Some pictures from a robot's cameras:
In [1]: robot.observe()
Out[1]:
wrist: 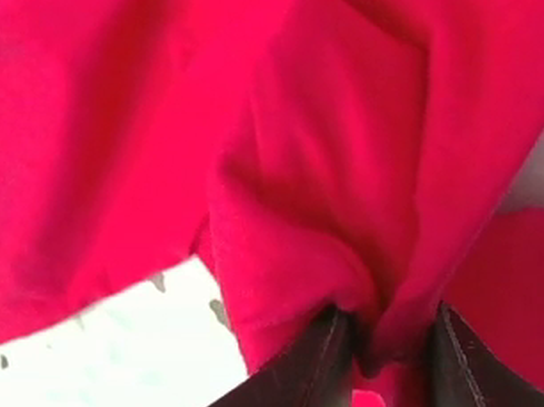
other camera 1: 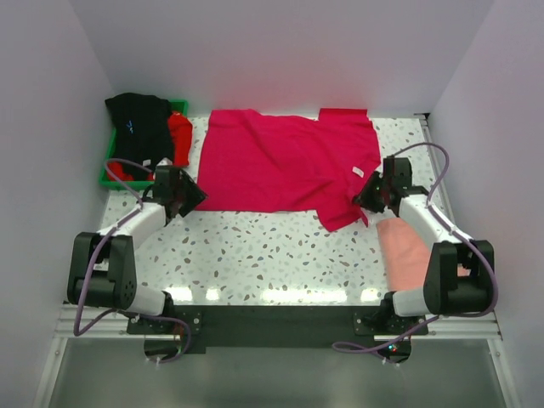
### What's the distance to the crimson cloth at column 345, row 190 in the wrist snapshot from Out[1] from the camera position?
approx. 16.1 cm

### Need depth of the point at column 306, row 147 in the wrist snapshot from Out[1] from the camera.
approx. 16.5 cm

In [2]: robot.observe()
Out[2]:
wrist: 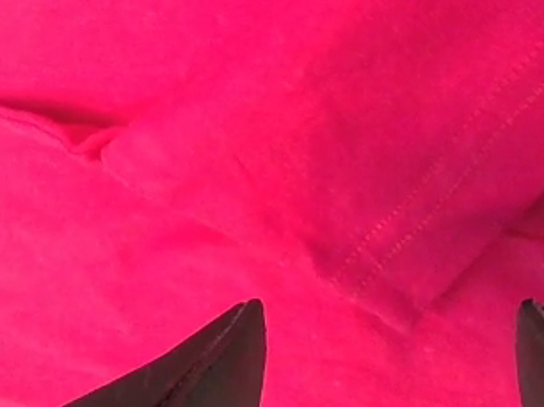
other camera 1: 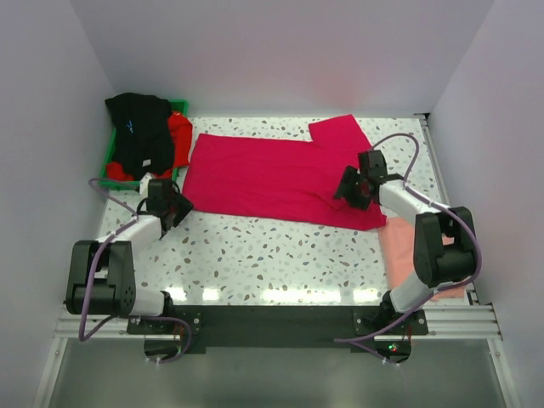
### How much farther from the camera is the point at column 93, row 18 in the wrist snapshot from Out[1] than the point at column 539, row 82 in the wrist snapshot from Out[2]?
9.0 cm

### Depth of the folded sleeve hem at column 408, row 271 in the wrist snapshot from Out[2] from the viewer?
approx. 18.2 cm

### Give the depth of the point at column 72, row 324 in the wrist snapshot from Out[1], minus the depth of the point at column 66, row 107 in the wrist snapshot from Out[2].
11.0 cm

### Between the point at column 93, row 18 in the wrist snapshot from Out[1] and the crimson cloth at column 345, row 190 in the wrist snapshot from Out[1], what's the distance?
approx. 12.1 cm

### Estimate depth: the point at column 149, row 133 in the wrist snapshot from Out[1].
approx. 26.0 cm

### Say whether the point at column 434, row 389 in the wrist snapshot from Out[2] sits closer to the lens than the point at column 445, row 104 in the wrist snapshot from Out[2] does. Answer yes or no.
no

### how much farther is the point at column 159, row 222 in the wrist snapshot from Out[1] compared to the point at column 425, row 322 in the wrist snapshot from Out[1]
approx. 12.5 cm

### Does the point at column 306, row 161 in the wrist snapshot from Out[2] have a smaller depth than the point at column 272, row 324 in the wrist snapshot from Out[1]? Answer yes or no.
no

